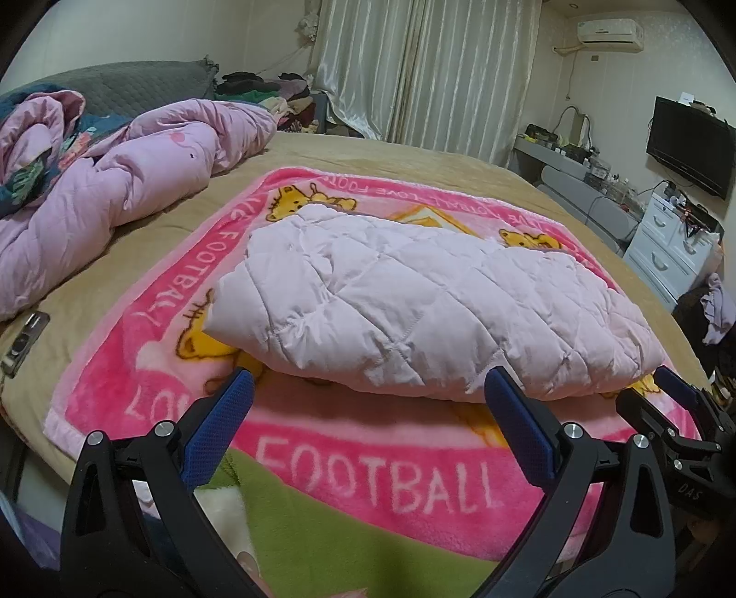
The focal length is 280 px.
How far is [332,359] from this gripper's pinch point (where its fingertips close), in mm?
95

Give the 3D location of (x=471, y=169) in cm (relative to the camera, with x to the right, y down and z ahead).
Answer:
(55.3, -65.3, 133.3)

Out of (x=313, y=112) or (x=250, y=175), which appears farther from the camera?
(x=313, y=112)

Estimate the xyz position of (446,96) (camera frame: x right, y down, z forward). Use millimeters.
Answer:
(780, -1931, 2219)

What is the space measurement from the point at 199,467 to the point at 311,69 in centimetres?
306.8

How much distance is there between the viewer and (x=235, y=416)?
0.09m

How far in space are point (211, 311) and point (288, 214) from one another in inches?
17.50

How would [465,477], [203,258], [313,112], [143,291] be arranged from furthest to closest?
[313,112], [203,258], [143,291], [465,477]

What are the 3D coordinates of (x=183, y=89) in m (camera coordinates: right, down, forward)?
(-1.122, -1.247, 1.113)

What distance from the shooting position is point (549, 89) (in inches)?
79.07

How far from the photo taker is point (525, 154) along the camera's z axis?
2432 mm

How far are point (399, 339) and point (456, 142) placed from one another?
2.94 metres

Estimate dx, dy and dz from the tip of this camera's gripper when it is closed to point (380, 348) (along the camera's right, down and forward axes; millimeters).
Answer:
(11, 10, 98)

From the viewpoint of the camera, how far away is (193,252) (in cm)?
45.9

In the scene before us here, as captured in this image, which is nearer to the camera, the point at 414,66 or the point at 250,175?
the point at 250,175

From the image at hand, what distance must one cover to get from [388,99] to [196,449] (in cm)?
287.5

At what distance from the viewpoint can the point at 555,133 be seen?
226.0cm

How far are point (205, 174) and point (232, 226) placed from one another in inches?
13.01

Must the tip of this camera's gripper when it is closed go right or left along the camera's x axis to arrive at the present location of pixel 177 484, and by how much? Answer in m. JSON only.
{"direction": "left", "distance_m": 0.045}

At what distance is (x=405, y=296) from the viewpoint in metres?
0.25

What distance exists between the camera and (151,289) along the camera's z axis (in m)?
0.36

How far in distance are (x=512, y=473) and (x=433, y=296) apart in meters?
0.20

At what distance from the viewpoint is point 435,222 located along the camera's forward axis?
2.194 ft

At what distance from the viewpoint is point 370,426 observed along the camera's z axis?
248 mm

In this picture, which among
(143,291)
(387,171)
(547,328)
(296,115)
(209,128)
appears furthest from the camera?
(296,115)

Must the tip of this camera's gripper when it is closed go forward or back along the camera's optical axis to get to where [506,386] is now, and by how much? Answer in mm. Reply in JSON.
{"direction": "back", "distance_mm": 35}
